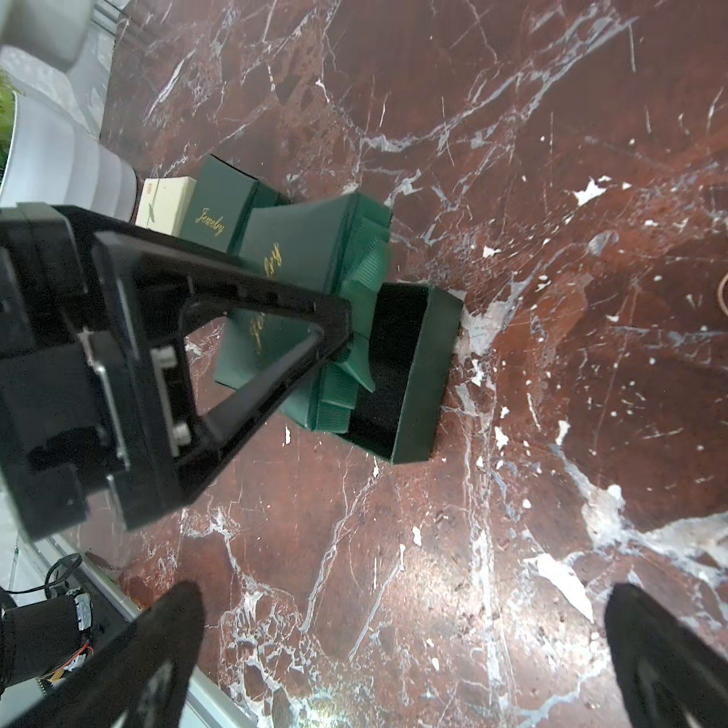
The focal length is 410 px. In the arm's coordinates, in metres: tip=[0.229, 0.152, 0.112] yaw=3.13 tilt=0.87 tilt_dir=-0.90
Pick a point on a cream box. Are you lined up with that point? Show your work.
Cream box: at (165, 199)
Where the gripper would land if it went straight down: (548, 527)
Error right in the image ≈ -0.306 m
Error up in the image ≈ 0.228 m
Image right, in the arm's axes = (cos(yaw), sin(yaw)) = (cos(3.13), sin(3.13)) = (-1.000, 0.012)
Image up, in the arm's axes = (-sin(yaw), cos(yaw)) = (-0.012, -1.000)
Move = error right × image right + error up × image up = -0.306 × (-1.000, 0.012) + 0.228 × (-0.012, -1.000) = (0.303, -0.232) m
Goal = tip + move = (0.229, 0.152) + (0.303, -0.232) = (0.532, -0.080) m
Distance to move = √(0.303² + (-0.232)²) = 0.382 m
Lined up (within 0.02 m)? 0.382 ≥ 0.02, so no
